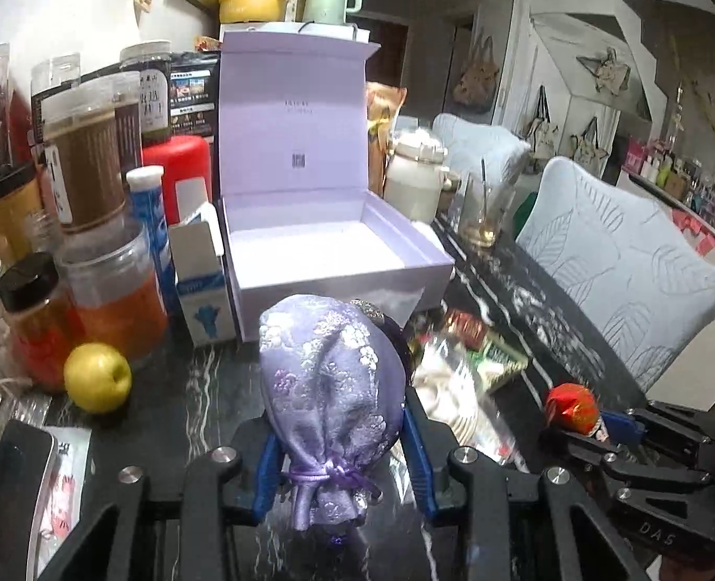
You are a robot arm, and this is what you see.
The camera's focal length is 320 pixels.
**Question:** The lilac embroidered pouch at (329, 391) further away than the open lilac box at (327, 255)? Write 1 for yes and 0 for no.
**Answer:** 0

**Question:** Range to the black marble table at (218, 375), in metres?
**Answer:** 0.238 m.

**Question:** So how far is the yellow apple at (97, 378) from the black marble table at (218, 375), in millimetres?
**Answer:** 101 mm.

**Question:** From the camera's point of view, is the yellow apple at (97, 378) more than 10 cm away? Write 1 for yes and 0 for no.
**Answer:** 1

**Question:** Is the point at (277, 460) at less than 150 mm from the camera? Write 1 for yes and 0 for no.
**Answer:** 1

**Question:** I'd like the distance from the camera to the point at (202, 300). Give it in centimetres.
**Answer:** 23.5 cm.

